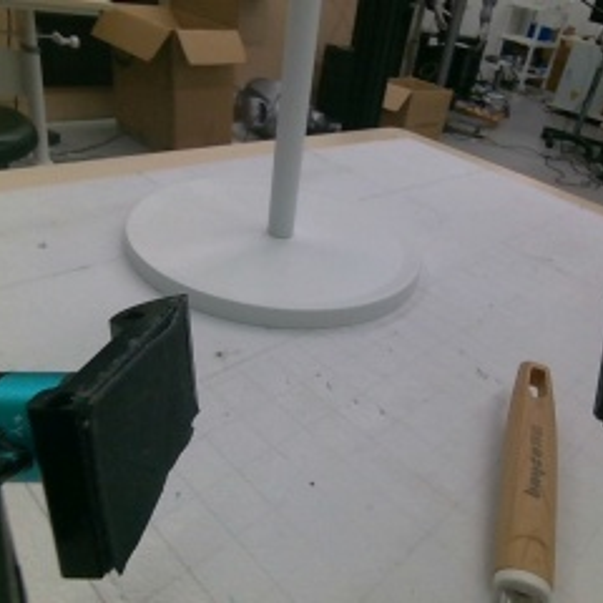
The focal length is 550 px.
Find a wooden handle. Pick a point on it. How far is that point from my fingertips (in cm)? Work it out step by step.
Where the fingertips would meet: pixel (394, 331), depth: about 11.2 cm
Wooden handle: pixel (523, 576), depth: about 18.5 cm
Ahead = object depth - fingertip depth = 18.5 - 11.2 = 7.3 cm
Right of the fingertips: about 5.1 cm
Down from the fingertips: about 8.8 cm
Total distance = sqrt(ahead^2 + right^2 + down^2) = sqrt(7.3^2 + 5.1^2 + 8.8^2) = 12.5 cm
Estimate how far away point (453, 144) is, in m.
3.234
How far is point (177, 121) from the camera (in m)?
2.114
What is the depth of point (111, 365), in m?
0.071
